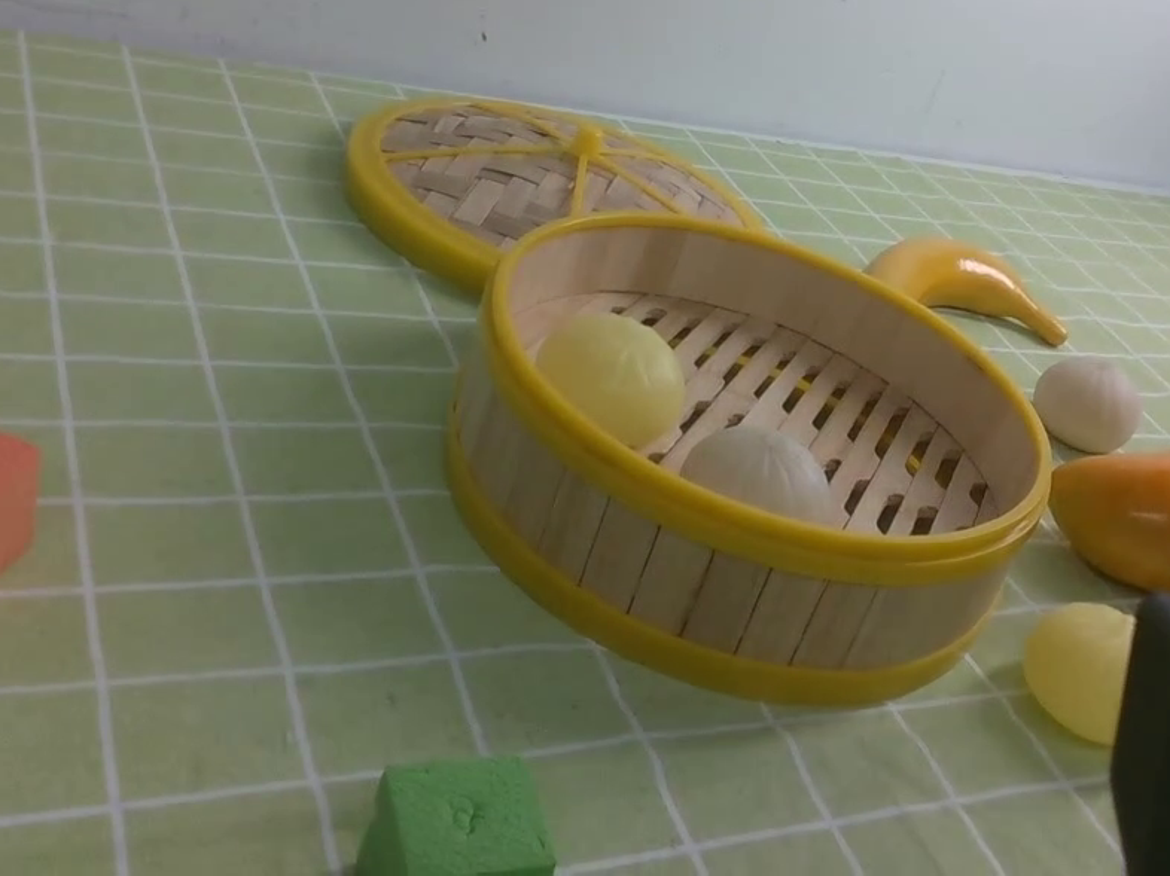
the basket at (786, 610) physical width (inches):
7.6
depth at the basket at (786, 610) (inches):
16.5
